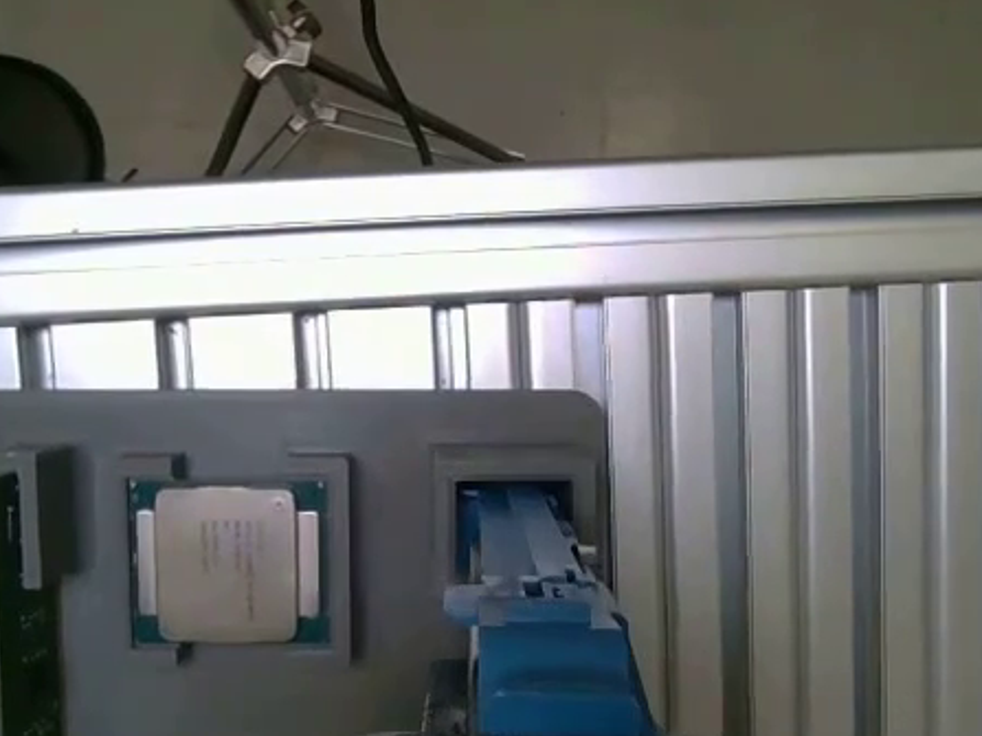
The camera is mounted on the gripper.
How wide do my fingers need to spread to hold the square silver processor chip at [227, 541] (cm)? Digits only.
3.8
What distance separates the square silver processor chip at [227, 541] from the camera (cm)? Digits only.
23.2
